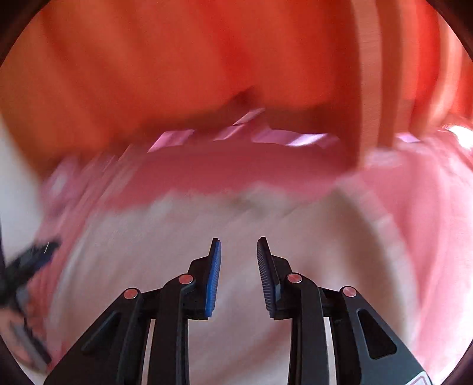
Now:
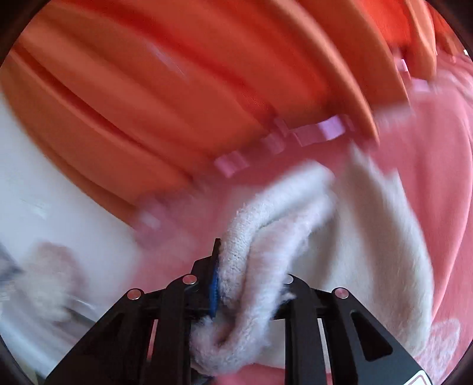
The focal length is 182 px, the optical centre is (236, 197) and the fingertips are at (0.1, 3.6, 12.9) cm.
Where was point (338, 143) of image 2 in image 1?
[304, 155]
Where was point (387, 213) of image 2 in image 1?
[373, 246]
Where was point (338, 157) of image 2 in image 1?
[306, 172]
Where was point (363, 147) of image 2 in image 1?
[336, 170]
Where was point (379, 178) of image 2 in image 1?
[361, 209]
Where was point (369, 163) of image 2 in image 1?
[349, 191]
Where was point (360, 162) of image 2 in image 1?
[338, 186]
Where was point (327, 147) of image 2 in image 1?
[291, 156]
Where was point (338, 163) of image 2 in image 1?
[307, 178]
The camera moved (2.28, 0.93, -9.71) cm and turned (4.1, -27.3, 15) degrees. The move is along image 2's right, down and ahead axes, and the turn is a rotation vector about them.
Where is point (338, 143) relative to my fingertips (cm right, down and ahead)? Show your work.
Same point in image 1: (304, 155)
Lens distortion: too large to triangulate
Depth by eye ≈ 27.8 cm
Right of the camera ≈ 18.2 cm
Down from the camera ≈ -9.6 cm
Offset = (right, down, depth) − fingertips = (18.2, -9.6, 27.8) − (0.1, 3.6, 12.9) = (18.1, -13.2, 14.9) cm
Would closing now pinch that exact spot? no
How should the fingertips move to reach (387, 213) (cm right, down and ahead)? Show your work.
Same point in image 1: (373, 246)
Lens distortion: too large to triangulate
Depth by eye ≈ 15.6 cm
Right of the camera ≈ 17.3 cm
Down from the camera ≈ 1.9 cm
Offset = (right, down, depth) − fingertips = (17.3, 1.9, 15.6) − (0.1, 3.6, 12.9) = (17.2, -1.7, 2.7) cm
Would closing now pinch that exact spot? no
